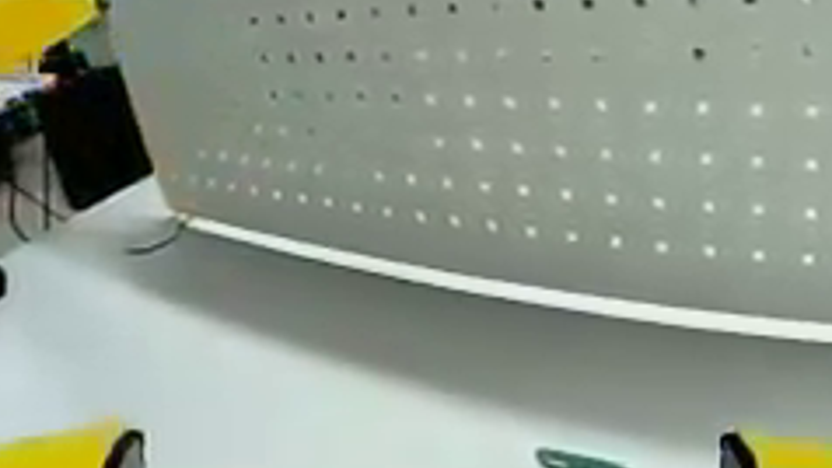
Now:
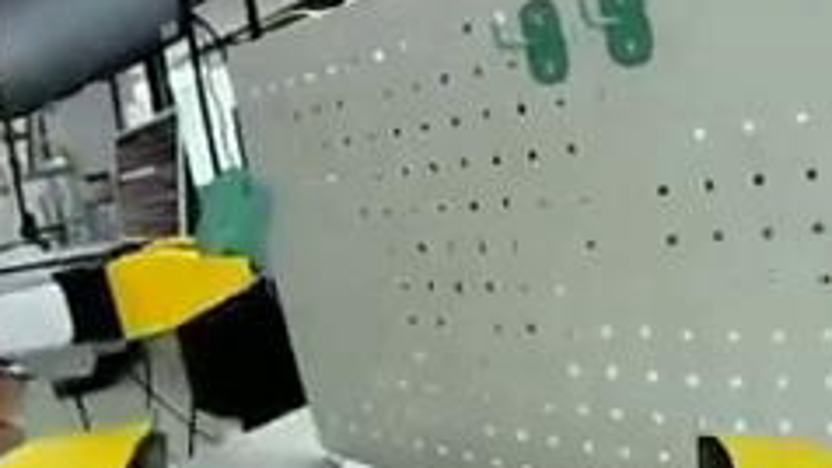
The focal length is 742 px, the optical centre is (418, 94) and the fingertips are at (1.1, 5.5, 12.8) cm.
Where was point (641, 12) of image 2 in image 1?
out of view
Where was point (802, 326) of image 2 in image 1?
[639, 70]
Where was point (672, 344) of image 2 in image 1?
[508, 87]
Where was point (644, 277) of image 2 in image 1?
[471, 13]
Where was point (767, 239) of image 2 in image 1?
out of view
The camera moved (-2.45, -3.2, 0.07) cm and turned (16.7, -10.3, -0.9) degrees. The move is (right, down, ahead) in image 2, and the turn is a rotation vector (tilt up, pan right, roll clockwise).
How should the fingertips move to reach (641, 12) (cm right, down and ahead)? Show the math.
In image 1: out of view, so can't triangulate
Estimated depth ≈ 34.5 cm
Right of the camera ≈ 10.8 cm
Down from the camera ≈ -4.0 cm
Offset = (right, down, depth) − fingertips = (10.8, -4.0, 34.5) − (1.1, 5.5, 12.8) = (9.7, -9.5, 21.7) cm
Would closing now pinch that exact spot? no
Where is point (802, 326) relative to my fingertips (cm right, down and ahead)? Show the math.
In image 1: (639, 70)
Lens distortion: too large to triangulate
Estimated depth ≈ 30.3 cm
Right of the camera ≈ 18.0 cm
Down from the camera ≈ 10.9 cm
Offset = (right, down, depth) − fingertips = (18.0, 10.9, 30.3) − (1.1, 5.5, 12.8) = (16.9, 5.4, 17.5) cm
Would closing now pinch that exact spot? no
